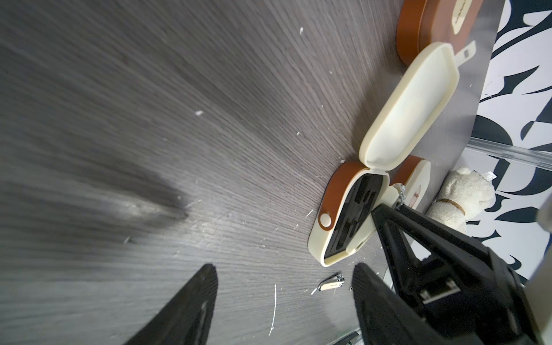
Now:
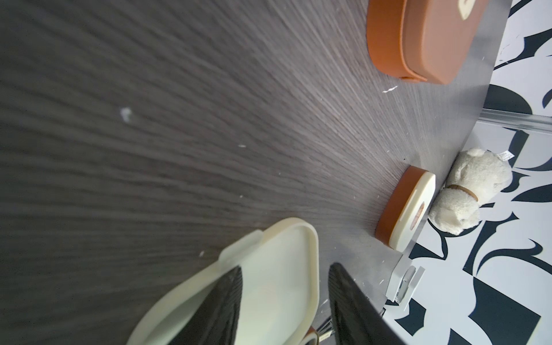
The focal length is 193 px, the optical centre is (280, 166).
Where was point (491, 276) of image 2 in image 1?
hidden
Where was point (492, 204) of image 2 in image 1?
[478, 222]
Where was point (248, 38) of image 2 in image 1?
[348, 11]
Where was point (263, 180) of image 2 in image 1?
[334, 101]
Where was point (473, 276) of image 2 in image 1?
hidden
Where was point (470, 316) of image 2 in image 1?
hidden
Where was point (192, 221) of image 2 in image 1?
[303, 105]
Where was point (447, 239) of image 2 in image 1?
hidden
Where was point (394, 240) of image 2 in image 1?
hidden
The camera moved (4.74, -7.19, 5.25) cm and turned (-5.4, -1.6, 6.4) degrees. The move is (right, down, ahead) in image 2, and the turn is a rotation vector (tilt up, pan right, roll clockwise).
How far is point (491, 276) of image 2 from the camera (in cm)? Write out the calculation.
Match in image 1: hidden, so can't triangulate
Depth by eye ≈ 56.7 cm
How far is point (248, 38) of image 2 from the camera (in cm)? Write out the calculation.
Match in image 1: (348, 11)
Lens distortion: small, but non-square pixels can throw off triangulation
Depth by eye ≈ 6.4 cm
